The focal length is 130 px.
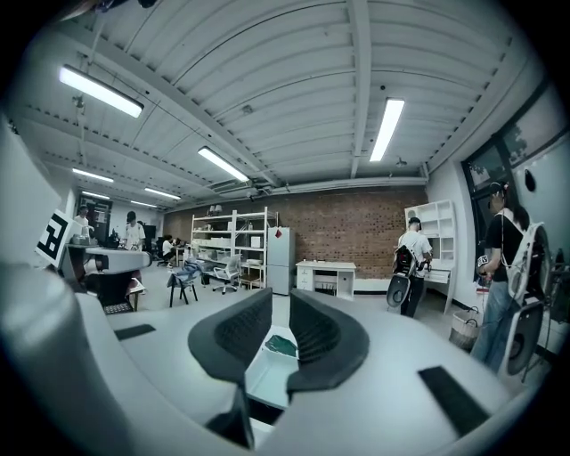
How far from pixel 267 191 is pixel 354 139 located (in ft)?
8.000

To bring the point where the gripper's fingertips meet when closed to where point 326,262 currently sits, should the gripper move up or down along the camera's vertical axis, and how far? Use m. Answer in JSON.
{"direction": "down", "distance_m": 0.869}

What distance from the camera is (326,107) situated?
4.578 ft

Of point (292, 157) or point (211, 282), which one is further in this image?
point (211, 282)

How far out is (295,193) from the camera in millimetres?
3653

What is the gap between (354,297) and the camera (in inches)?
101.42

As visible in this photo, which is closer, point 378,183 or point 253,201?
point 378,183

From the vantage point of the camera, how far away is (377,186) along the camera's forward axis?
2899 millimetres

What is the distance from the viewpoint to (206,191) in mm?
4313

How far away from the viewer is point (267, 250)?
10.153ft

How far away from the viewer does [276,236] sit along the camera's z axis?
9.998 ft

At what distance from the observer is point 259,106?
1431 millimetres

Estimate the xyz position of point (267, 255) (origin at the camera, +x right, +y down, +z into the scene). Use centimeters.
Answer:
(-35.8, 71.4, 308.4)

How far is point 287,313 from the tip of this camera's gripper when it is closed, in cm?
253.0

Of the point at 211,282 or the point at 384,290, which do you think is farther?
the point at 211,282

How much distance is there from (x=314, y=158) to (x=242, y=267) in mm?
3218

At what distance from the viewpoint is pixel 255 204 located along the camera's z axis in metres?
4.105

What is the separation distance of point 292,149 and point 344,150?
99.5 cm

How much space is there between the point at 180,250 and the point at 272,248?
451.0cm

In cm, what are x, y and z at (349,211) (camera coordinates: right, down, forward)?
(163.1, -32.0, 310.1)

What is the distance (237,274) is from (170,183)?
3.658 metres

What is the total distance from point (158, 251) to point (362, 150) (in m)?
7.877

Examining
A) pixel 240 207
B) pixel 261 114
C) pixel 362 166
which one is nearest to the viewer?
pixel 261 114

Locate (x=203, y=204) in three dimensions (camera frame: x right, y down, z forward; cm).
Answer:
(-312.7, -79.4, 484.1)

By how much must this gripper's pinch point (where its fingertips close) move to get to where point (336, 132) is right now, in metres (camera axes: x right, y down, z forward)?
(0.858, -1.532, 1.727)

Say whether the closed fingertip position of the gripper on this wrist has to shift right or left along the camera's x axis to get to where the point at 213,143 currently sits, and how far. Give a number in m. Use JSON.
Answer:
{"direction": "left", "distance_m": 1.274}

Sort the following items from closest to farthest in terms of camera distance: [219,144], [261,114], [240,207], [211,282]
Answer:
[261,114], [219,144], [211,282], [240,207]
